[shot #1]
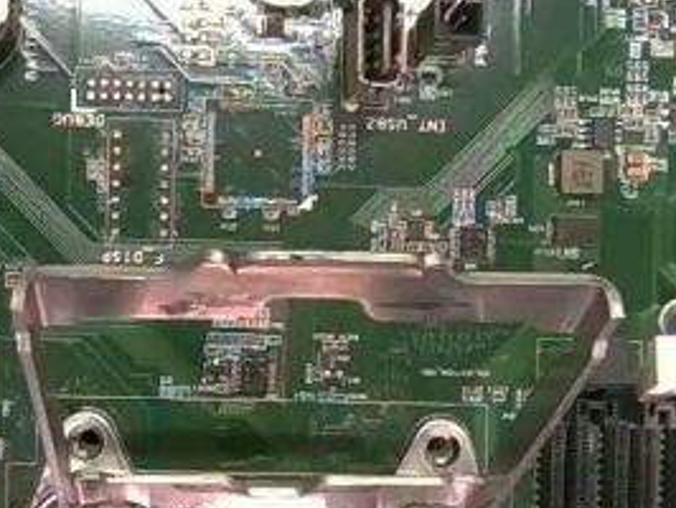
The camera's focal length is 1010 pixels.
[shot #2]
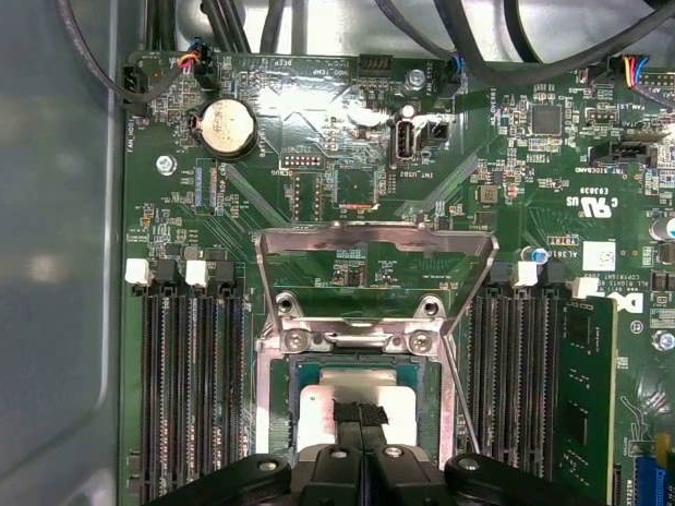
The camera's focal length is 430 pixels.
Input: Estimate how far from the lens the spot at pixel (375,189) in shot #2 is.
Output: ~6.6 in
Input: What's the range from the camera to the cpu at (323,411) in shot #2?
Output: ~6.2 in
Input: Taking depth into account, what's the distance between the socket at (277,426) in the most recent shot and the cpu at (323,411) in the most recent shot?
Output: ~0.8 in
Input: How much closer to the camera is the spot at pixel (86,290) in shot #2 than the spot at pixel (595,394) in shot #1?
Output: 0.9 in
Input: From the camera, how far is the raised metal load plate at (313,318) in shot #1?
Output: ~6.3 in
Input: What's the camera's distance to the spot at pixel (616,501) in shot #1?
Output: ~6.4 in
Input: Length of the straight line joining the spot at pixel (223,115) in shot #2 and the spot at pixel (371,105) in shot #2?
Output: ~2.2 in
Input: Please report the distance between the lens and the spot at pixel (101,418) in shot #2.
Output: ~6.1 in
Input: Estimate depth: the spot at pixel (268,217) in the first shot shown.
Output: ~6.3 in
